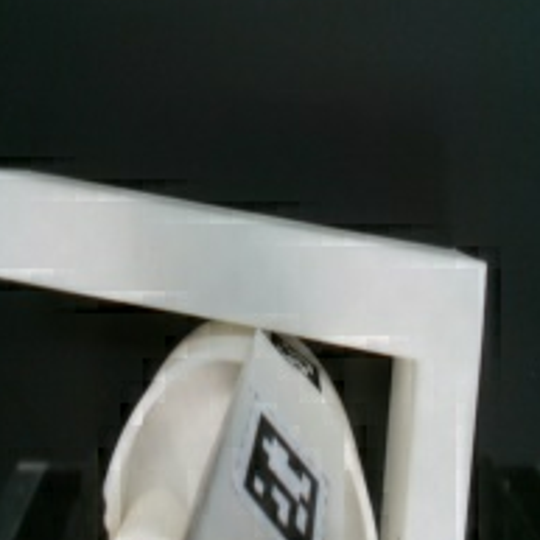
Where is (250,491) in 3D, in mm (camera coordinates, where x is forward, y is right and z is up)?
(107, -5, -30)

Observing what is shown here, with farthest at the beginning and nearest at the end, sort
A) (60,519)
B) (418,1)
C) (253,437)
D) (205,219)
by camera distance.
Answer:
(418,1) → (205,219) → (253,437) → (60,519)

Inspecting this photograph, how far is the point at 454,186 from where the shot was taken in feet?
0.569

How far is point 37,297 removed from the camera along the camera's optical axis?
0.180 meters

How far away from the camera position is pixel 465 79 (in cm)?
17.0

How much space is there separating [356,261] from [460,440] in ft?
0.160

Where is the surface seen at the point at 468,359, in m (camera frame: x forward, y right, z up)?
(0.148, 0.066, -0.017)

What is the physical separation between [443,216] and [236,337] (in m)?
0.086

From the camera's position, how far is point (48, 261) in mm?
149

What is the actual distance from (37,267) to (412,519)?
136 mm

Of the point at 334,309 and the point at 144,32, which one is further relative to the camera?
the point at 144,32

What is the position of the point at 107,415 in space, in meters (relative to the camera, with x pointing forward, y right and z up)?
(0.183, -0.067, -0.034)

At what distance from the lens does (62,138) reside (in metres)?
0.176

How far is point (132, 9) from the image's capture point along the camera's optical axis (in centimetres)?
17.2

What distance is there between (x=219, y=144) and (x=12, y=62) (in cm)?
8.5

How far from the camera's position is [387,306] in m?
0.148

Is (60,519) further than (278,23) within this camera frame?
No

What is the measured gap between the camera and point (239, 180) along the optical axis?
6.90 inches

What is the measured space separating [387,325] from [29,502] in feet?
0.362

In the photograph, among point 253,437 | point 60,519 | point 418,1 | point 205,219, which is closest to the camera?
point 60,519

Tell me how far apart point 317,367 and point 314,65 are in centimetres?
6.5

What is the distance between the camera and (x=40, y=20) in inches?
6.80
